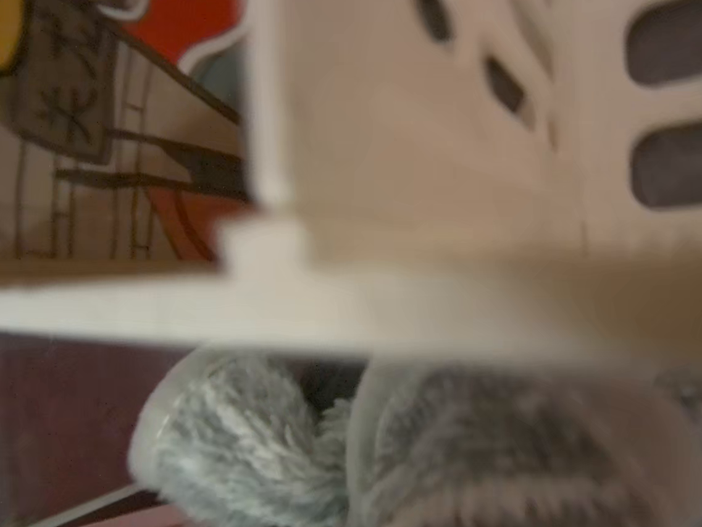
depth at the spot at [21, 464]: 332 mm
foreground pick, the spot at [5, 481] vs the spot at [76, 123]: the spot at [76, 123]
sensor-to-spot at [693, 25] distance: 72 mm
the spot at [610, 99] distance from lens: 82 mm
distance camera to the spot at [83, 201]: 90 mm
